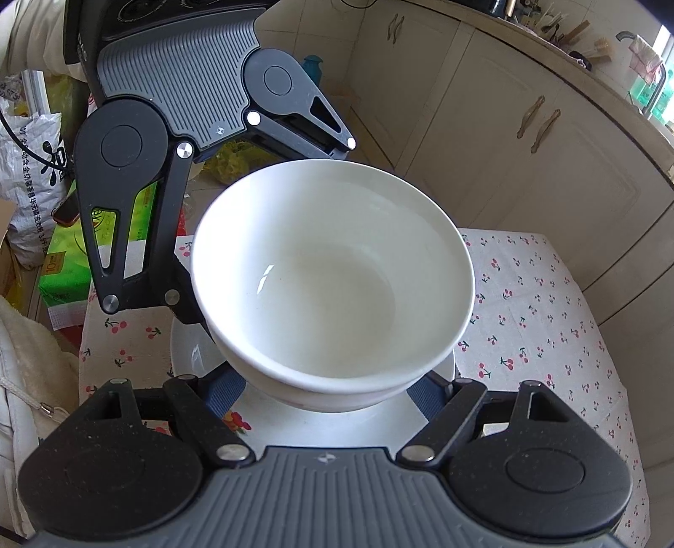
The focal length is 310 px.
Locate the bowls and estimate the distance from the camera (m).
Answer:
[332, 287], 0.132 m

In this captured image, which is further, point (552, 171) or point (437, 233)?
point (552, 171)

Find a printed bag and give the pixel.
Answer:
(30, 177)

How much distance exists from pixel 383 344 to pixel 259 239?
66 mm

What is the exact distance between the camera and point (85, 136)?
3.31 inches

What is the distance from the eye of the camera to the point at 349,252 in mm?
138

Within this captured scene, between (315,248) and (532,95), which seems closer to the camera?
(315,248)

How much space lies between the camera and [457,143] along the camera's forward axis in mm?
812

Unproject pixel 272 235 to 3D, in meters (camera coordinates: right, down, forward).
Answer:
(-0.023, -0.023, 0.130)

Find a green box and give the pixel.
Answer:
(63, 269)

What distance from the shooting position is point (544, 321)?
0.27 meters

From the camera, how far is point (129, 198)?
0.334 feet

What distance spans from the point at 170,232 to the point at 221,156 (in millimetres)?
1012

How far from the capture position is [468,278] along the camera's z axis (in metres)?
0.10

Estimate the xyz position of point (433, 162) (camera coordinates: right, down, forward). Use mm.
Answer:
(356, -418, 935)

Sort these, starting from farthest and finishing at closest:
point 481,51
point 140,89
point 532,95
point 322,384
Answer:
point 481,51, point 532,95, point 140,89, point 322,384

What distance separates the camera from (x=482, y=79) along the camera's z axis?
0.65 meters

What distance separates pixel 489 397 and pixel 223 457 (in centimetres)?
7.6

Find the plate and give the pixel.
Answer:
(189, 350)

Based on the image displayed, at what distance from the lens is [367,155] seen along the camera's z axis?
1340mm

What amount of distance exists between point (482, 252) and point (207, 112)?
0.29 m
